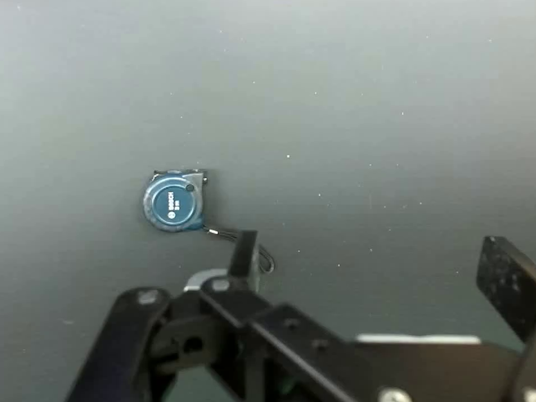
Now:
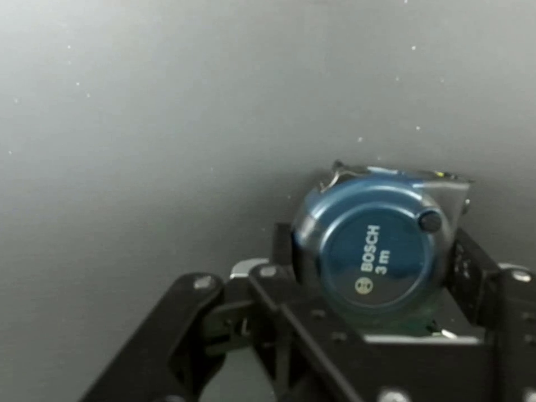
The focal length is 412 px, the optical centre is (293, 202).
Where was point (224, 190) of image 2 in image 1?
[122, 200]
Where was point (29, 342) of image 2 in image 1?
[35, 289]
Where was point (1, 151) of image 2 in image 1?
[12, 200]
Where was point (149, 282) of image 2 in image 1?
[93, 247]
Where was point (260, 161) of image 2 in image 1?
[136, 185]
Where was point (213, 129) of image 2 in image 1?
[112, 175]
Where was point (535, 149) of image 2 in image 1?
[245, 164]
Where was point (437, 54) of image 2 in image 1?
[198, 135]
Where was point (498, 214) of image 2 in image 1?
[238, 191]
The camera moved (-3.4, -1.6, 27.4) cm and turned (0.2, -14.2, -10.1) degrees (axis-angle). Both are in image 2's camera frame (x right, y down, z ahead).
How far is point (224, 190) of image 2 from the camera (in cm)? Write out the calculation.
In image 1: (122, 200)
Lens distortion: small
Corrected for the turn = (122, 200) rotated by (-0.2, 14.2, 10.1) degrees = (235, 182)
Parallax in x = 235 - 224 = 11 px
Pixels from centre = 235 - 293 = -58 px
Depth = (focal length * move right - pixels from centre * move ahead) / parallax = (412 * (-3.4) - (-58) * 27.4) / 11 = (-1400.8 - (-1589.2)) / 11 = 188.4 / 11 = 17.1 cm
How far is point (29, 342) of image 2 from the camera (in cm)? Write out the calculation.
In image 1: (35, 289)
Lens distortion: small
Corrected for the turn = (35, 289) rotated by (-0.2, 14.2, 10.1) degrees = (150, 248)
Parallax in x = 150 - 29 = 121 px
Pixels from centre = 150 - 293 = -143 px
Depth = (focal length * move right - pixels from centre * move ahead) / parallax = (412 * (-3.4) - (-143) * 27.4) / 121 = (-1400.8 - (-3918.2)) / 121 = 2517.4 / 121 = 20.8 cm
